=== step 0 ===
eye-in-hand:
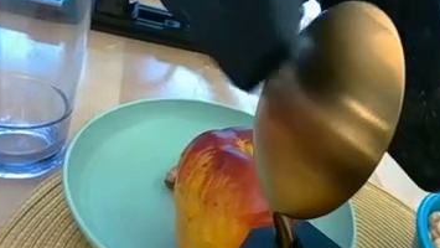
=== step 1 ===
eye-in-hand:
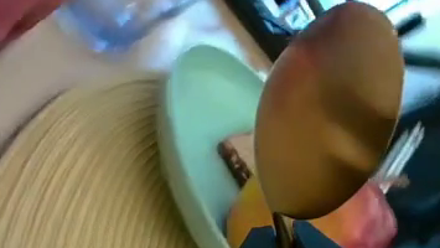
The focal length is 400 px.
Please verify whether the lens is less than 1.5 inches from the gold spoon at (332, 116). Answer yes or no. No.
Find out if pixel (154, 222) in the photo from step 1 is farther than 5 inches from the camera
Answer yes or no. Yes.
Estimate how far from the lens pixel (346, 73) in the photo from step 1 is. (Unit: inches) Approximately 3.4 inches.
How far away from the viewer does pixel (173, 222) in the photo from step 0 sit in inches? Approximately 10.2 inches.
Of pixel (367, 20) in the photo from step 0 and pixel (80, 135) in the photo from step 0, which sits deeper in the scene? Pixel (80, 135) in the photo from step 0.
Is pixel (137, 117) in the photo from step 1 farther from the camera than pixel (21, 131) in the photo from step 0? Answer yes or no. No.
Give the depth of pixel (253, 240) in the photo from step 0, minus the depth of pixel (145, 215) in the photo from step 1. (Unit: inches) -3.9 inches.
